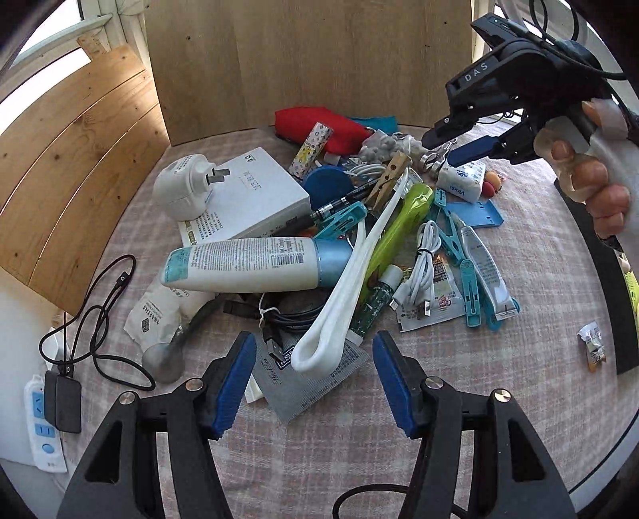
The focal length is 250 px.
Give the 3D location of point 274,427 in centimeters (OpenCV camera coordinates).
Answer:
(-2.9, 11.1, 14.5)

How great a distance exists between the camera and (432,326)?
0.573 ft

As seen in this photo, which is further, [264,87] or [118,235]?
[264,87]

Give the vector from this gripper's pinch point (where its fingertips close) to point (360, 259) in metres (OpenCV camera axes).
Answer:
(0.029, -0.042, 0.020)

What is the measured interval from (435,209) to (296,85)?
0.280 meters

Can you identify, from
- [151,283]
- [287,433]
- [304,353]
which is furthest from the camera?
[151,283]

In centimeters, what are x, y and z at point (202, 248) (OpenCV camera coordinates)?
(-8.0, -1.5, 16.1)

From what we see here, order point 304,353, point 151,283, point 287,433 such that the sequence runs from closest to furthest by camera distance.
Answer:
point 304,353 < point 287,433 < point 151,283

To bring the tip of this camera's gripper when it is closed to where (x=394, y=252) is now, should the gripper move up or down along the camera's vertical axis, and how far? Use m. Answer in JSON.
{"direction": "up", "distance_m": 0.048}

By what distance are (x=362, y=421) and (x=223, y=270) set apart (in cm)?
14.0

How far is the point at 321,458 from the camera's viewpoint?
13.2cm

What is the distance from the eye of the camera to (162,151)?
36.0 centimetres

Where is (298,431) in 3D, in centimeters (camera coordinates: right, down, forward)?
(-1.2, 11.1, 14.3)

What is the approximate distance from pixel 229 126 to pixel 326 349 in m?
0.407

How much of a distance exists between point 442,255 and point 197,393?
8.23 inches

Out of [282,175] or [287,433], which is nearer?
[287,433]

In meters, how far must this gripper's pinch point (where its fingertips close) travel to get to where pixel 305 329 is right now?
0.031

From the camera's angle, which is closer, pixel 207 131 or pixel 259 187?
pixel 259 187

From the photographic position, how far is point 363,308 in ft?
0.564

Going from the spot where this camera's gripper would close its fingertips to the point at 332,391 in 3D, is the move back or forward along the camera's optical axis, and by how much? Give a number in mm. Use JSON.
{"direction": "forward", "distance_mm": 28}

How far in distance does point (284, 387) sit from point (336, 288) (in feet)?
0.246

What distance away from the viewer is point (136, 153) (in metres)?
0.301

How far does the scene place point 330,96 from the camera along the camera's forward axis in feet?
1.021

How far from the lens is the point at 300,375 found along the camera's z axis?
14.9cm

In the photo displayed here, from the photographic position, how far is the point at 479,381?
146mm

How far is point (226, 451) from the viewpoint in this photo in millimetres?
136

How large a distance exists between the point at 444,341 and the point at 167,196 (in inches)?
10.17
